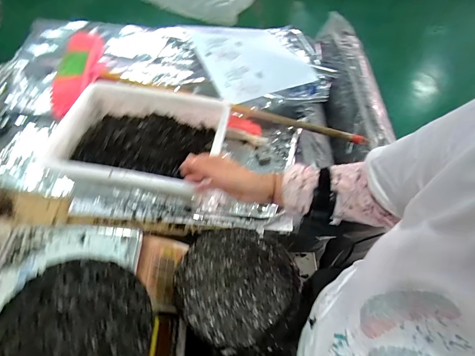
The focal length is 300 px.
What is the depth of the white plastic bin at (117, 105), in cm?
72.4
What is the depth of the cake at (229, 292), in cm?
55.0
